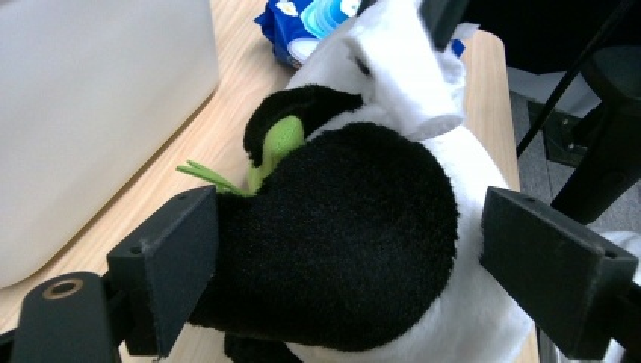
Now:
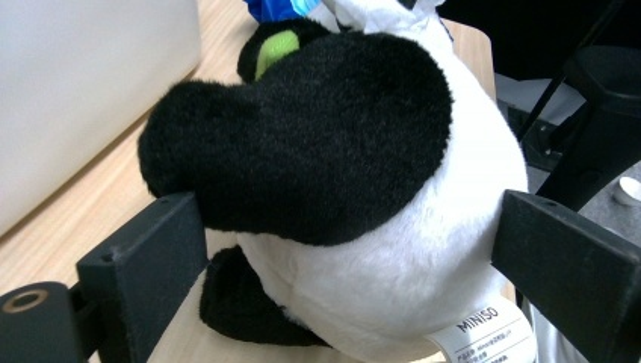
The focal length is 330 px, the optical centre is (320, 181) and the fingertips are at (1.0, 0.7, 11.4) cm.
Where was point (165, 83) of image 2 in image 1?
[185, 108]
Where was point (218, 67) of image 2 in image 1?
[235, 88]
